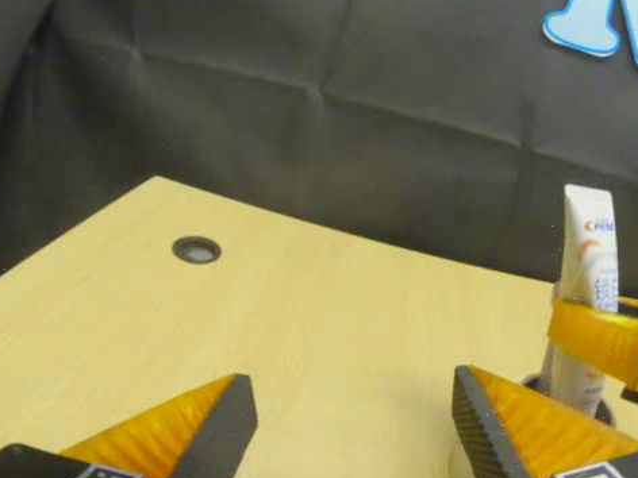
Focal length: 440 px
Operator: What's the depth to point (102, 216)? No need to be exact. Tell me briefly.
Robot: Roughly 21 inches.
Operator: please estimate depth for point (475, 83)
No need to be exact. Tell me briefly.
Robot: About 23 inches.
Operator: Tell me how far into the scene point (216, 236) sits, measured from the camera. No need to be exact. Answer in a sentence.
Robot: The camera is 22 inches from point (216, 236).
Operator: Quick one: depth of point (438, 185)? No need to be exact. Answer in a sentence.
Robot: It's 27 inches away.
